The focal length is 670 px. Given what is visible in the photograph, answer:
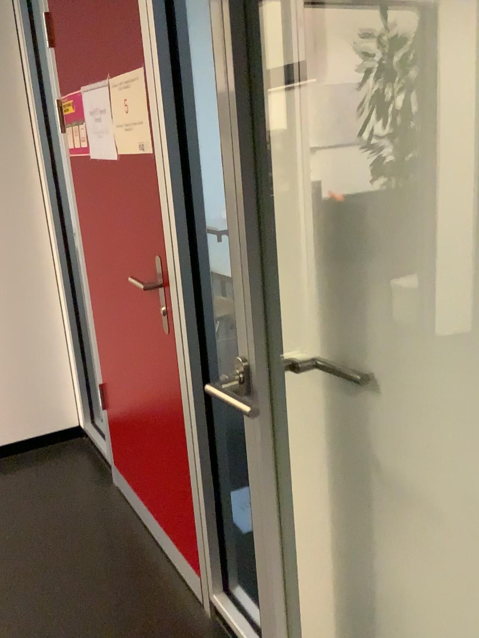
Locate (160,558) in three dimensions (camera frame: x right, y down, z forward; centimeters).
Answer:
(-28, 85, 238)

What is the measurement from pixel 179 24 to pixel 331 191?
2.70 ft

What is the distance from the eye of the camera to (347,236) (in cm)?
108

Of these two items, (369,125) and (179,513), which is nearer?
(369,125)

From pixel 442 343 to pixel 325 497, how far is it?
1.56ft

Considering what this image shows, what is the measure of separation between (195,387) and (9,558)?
1.19 meters

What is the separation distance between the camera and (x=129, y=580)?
89.7 inches

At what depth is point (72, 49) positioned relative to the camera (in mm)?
2206

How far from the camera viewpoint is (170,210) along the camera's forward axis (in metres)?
1.76

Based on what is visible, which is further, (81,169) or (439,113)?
(81,169)

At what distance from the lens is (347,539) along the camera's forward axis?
49.2 inches

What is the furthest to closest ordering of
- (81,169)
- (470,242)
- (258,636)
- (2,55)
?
1. (2,55)
2. (81,169)
3. (258,636)
4. (470,242)

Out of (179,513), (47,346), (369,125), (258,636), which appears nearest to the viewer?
(369,125)

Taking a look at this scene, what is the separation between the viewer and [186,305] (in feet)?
5.80

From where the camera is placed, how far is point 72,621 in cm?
210

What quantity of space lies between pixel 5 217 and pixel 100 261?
900 mm

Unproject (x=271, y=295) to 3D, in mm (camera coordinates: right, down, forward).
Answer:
(50, -36, 1057)

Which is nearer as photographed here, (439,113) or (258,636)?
(439,113)

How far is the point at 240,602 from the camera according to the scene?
1.95 m

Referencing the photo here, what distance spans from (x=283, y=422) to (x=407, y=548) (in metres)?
0.28

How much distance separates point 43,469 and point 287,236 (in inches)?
91.4

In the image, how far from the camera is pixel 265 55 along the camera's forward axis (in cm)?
111

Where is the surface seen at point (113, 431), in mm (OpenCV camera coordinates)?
(-486, 436, 2579)
